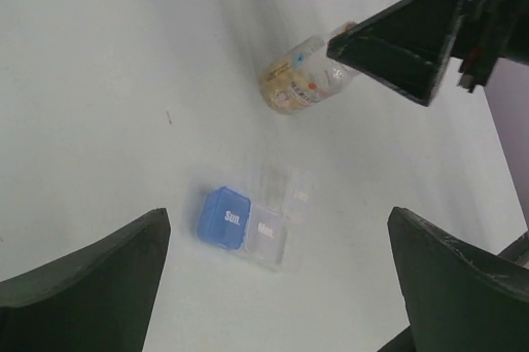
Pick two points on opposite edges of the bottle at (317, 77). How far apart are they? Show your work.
True size: about 4.9 cm
Edge pixels: (300, 43), (327, 97)
Size in the image = sqrt((327 - 300)^2 + (97 - 43)^2) = 60 px
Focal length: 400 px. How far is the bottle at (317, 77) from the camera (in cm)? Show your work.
Depth = focal length * true size / size in the image = 400 * 4.9 / 60 = 32.7 cm
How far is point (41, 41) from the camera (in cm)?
24.5
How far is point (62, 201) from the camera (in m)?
0.231
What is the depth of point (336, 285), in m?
0.358
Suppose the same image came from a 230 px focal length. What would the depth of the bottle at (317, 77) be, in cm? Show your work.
Depth = focal length * true size / size in the image = 230 * 4.9 / 60 = 18.8 cm
